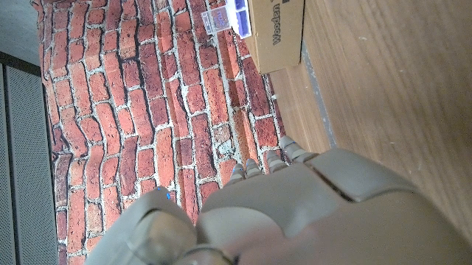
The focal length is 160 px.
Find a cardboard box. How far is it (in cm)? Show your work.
Location: (274, 41)
Edges: (252, 35), (301, 37)
Size in the image = √((301 - 252)² + (37 - 35)²) = 49 px
Real size ≈ 7.1 cm
Distance = focal length · real size / size in the image = 160 · 7.1 / 49 = 23.2 cm
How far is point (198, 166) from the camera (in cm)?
50.7
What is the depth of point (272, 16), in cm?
21.6
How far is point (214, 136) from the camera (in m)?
0.513
